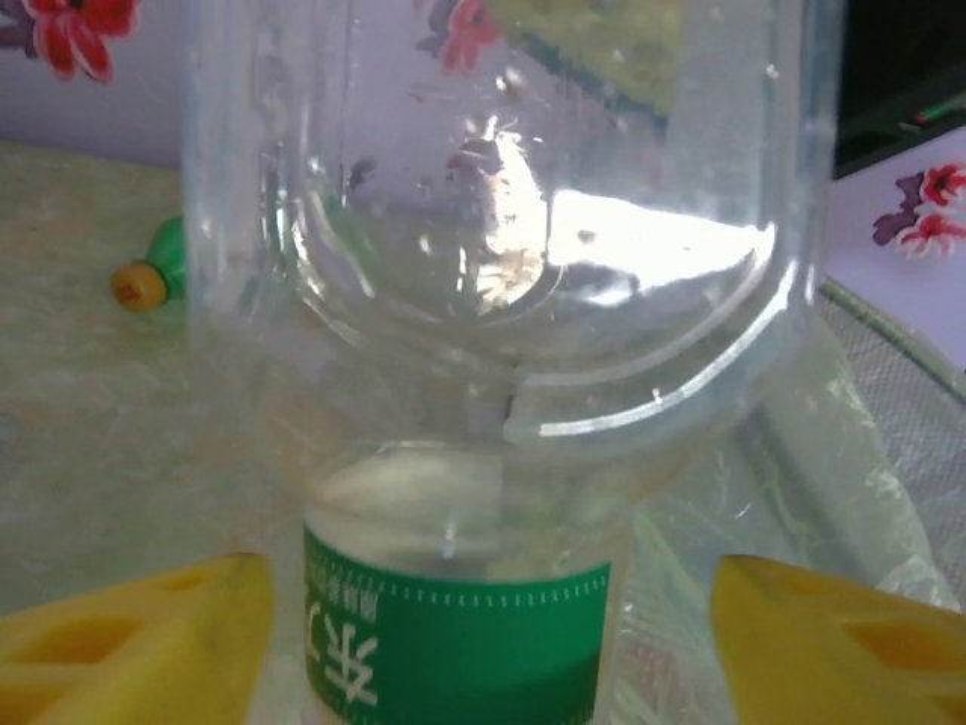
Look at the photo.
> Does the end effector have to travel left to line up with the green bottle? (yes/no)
yes
